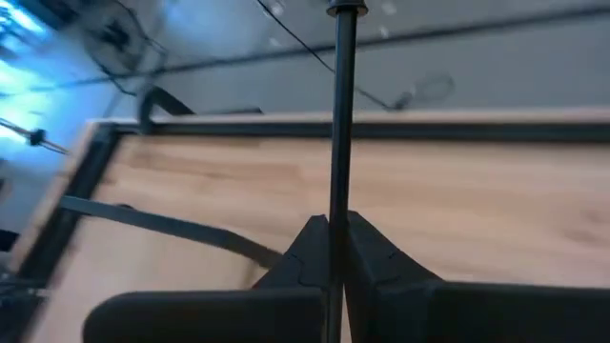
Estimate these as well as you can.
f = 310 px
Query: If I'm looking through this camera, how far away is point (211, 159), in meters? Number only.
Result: 0.479
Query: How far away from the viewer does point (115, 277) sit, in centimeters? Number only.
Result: 46.0
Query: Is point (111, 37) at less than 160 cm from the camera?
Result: no
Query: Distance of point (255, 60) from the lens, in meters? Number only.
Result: 1.912
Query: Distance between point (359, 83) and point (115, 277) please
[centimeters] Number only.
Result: 128.3
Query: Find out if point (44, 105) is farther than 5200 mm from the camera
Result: no
